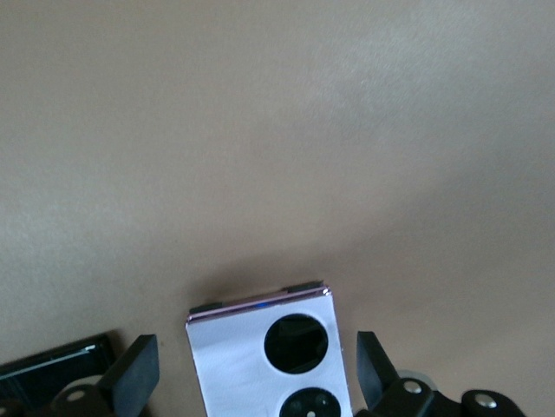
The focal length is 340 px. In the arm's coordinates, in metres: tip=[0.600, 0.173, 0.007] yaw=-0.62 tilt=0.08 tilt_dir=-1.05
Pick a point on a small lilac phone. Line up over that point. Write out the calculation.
Small lilac phone: at (270, 358)
Spot straight below the gripper: (259, 338)
Error right in the picture ≈ 0.005 m
Error up in the picture ≈ -0.011 m
Picture right, in the arm's axes = (cos(yaw), sin(yaw)) = (cos(-0.62), sin(-0.62)) = (0.814, -0.581)
Picture up, in the arm's axes = (-sin(yaw), cos(yaw)) = (0.581, 0.814)
Move = error right × picture right + error up × picture up = 0.005 × (0.814, -0.581) + (-0.011) × (0.581, 0.814) = (-0.002, -0.012) m
New position = tip + move = (0.600, 0.173) + (-0.002, -0.012) = (0.598, 0.161) m
Distance to move = √((-0.002)² + (-0.012)²) = 0.012 m
Already lined up (within 0.02 m)? 0.012 < 0.02, so yes
